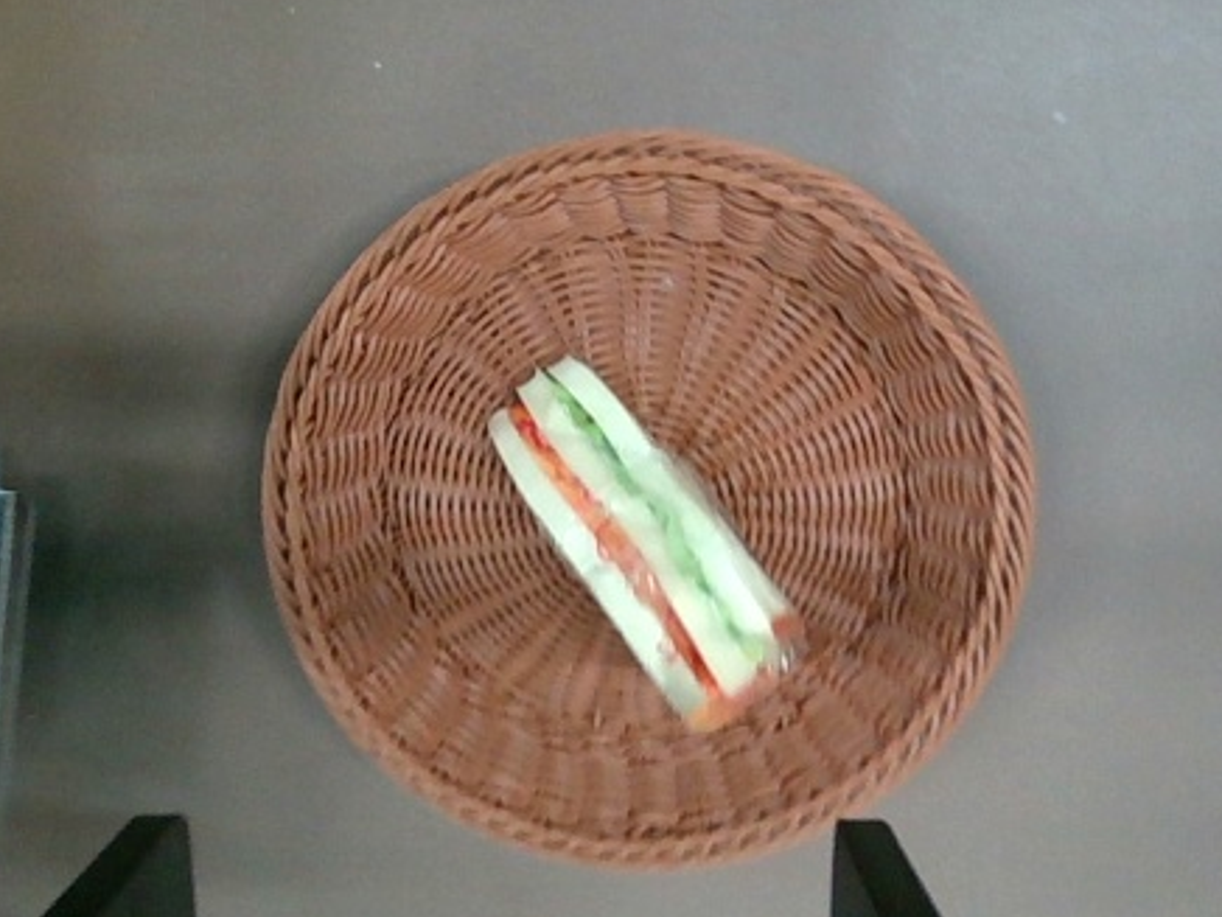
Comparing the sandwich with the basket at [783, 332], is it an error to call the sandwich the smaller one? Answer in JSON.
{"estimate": "no"}
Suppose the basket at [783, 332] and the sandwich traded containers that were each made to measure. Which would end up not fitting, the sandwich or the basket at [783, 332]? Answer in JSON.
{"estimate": "the basket"}
